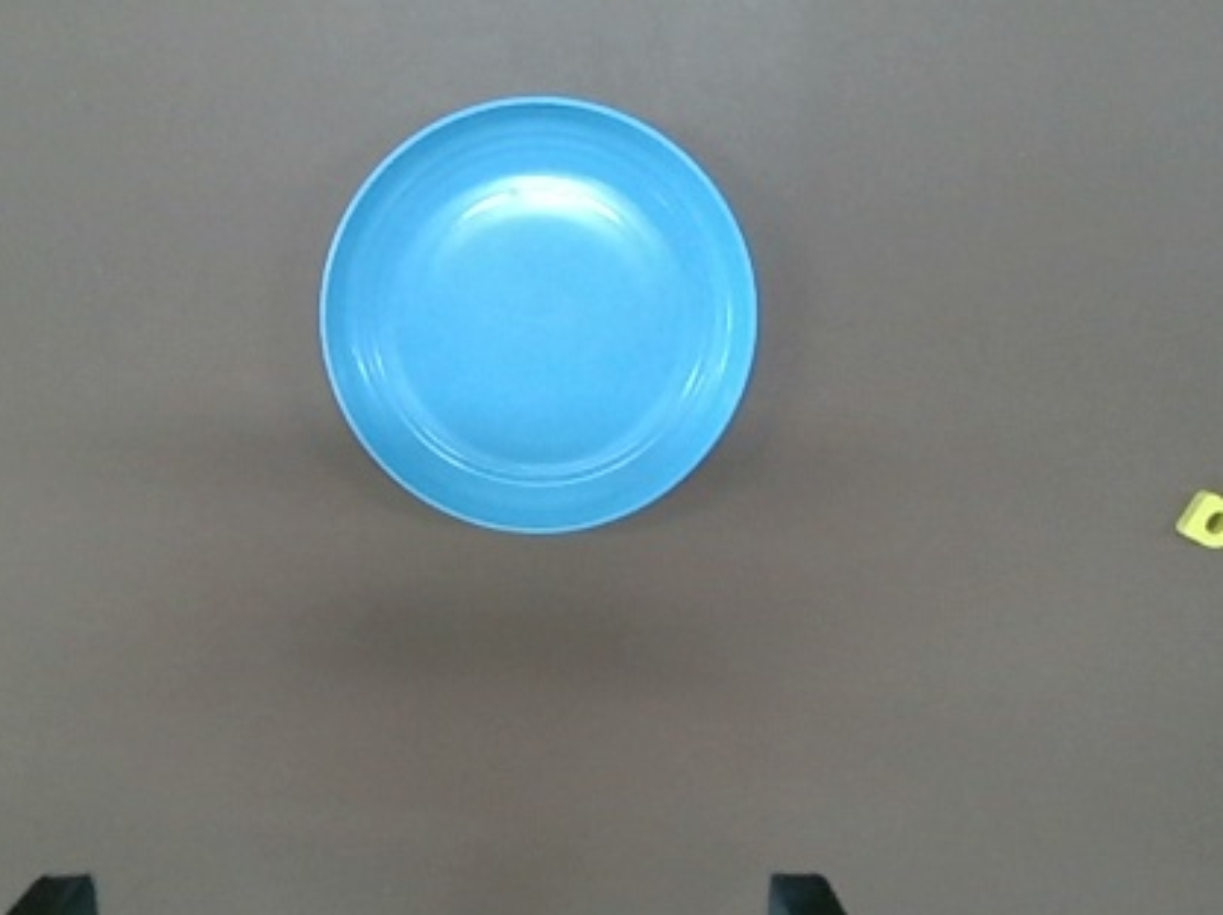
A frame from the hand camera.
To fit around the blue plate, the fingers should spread 19.6 cm.
